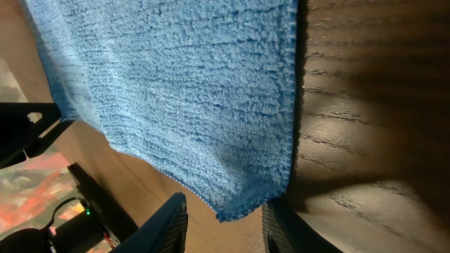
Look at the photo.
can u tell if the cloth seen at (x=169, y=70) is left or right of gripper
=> Left.
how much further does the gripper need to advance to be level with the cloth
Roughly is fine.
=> 27 mm.
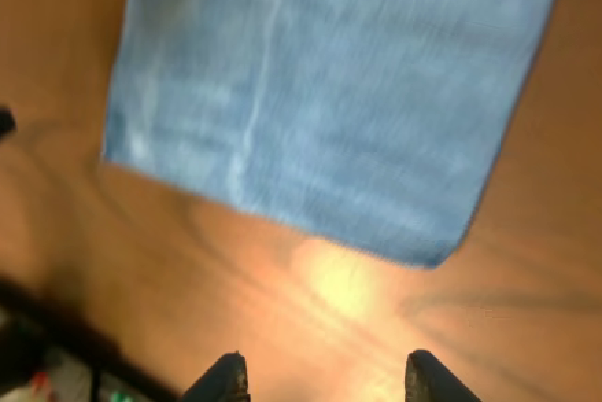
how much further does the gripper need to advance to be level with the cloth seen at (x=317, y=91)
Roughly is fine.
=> 221 mm.
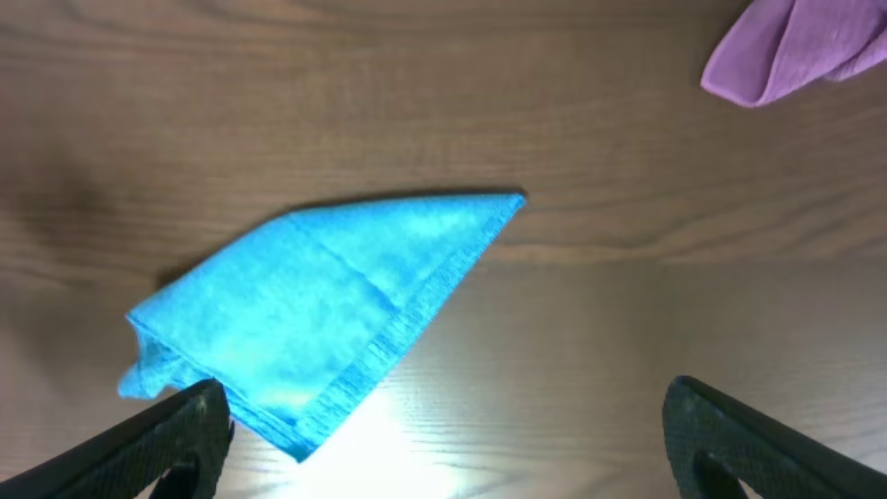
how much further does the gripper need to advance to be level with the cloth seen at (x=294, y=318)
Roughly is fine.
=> 247 mm.
